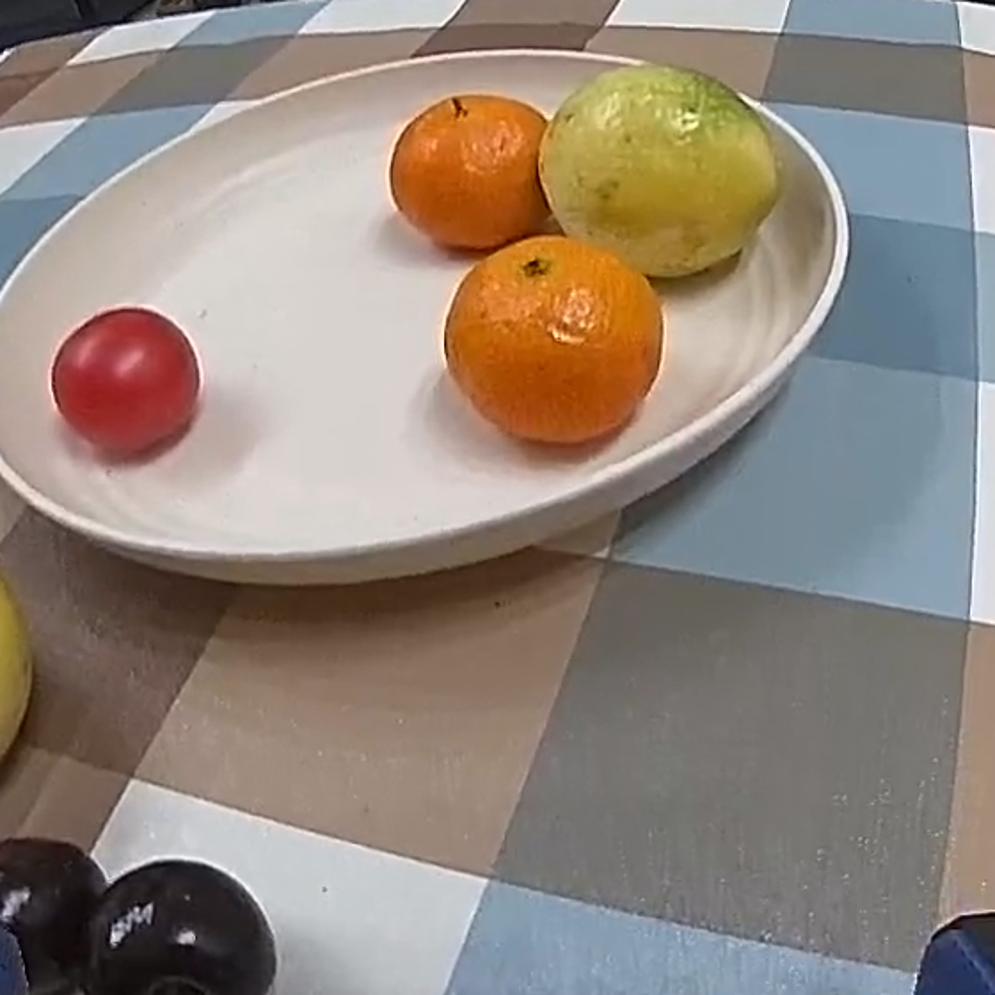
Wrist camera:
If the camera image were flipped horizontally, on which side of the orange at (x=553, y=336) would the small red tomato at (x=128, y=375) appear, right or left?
right
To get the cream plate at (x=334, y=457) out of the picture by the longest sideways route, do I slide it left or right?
right
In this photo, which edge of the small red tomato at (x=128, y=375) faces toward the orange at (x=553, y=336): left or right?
right
